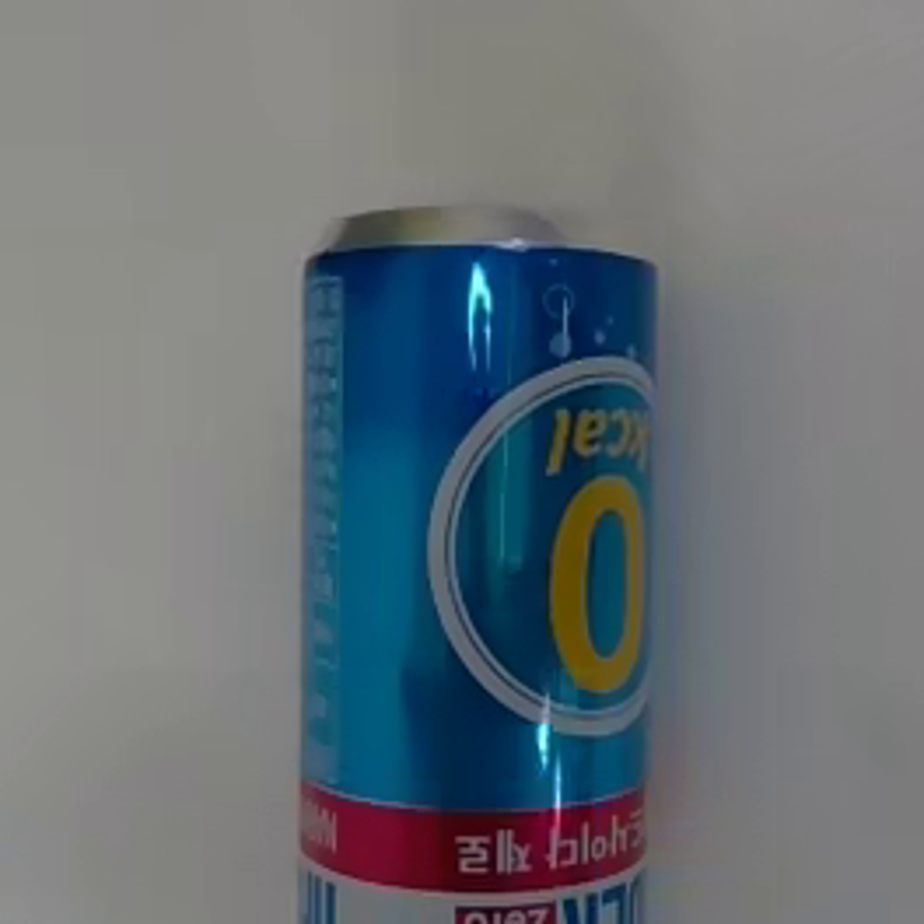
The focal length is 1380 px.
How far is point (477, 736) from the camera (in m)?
0.183
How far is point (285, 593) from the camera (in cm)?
25.0
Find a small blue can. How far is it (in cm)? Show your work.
Pixel: (481, 687)
Opposite edges: (302, 696), (645, 700)
Size in the image = √((645 − 302)² + (700 − 696)²) = 343 px
Actual size ≈ 4.9 cm
Depth = focal length × actual size ÷ size in the image = 1380 × 4.9 ÷ 343 = 19.7 cm
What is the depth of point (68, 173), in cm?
26.7
